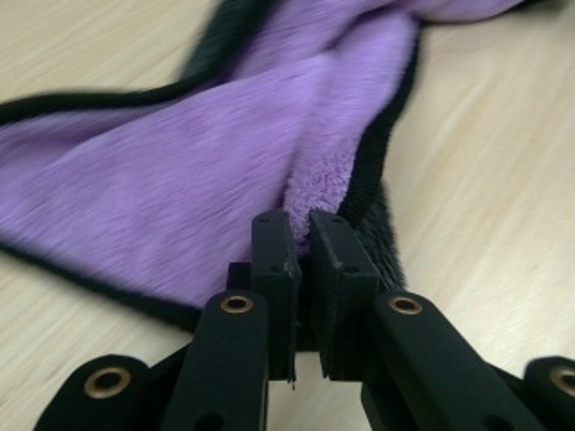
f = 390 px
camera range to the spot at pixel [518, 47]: 8 inches
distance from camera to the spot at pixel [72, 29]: 9 inches
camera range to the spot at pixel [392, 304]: 3 inches
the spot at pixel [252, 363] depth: 2 inches
